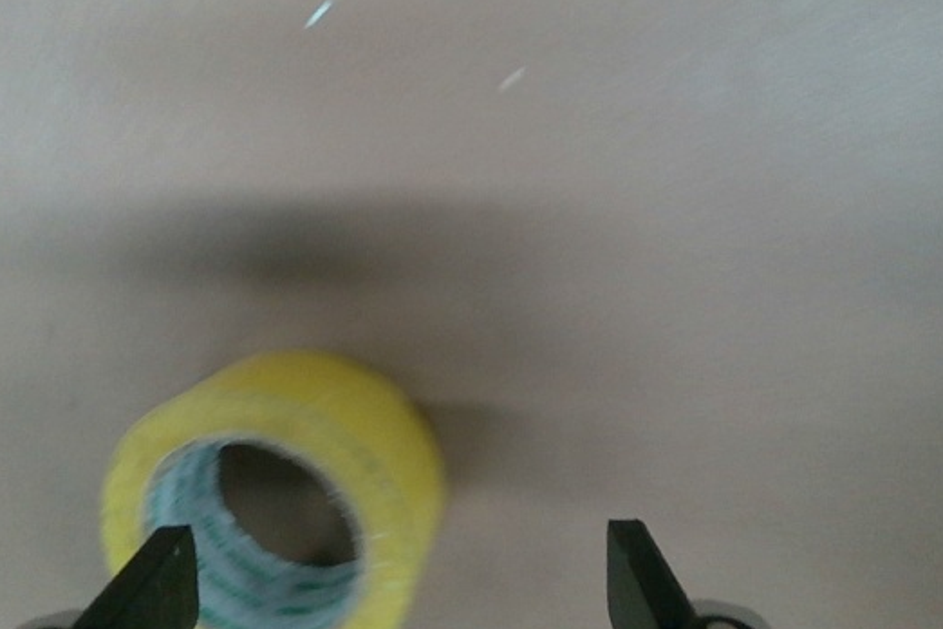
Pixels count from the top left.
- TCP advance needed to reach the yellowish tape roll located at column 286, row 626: 5.5 cm
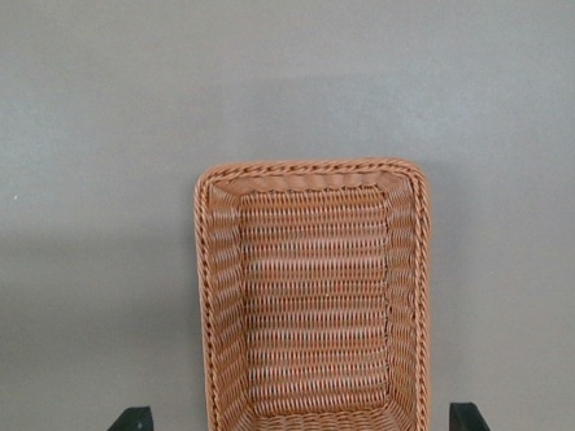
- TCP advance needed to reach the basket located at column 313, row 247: 41.4 cm
